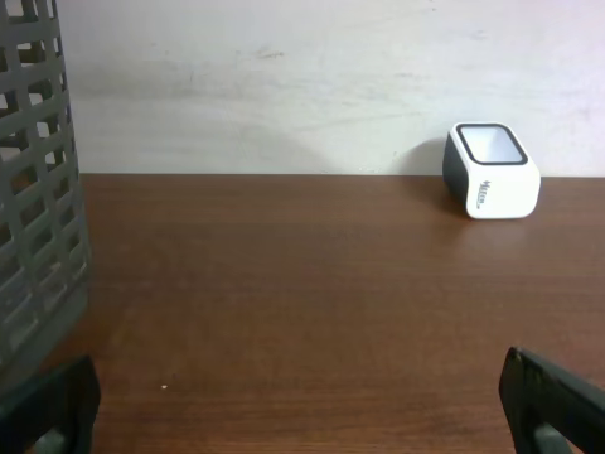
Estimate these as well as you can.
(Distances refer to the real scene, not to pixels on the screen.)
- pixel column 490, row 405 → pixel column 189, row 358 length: 0.221 m
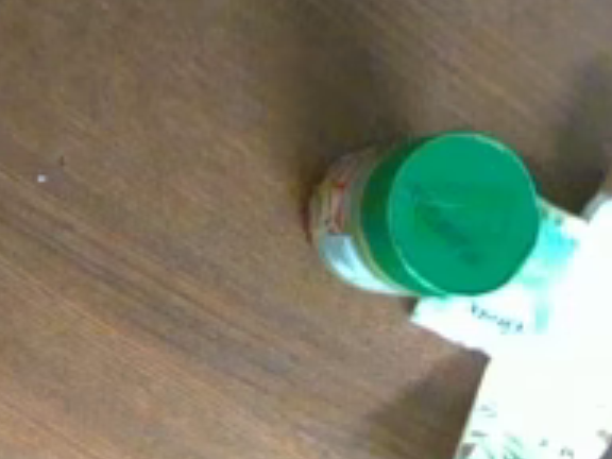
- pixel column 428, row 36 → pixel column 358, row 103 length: 0.050 m
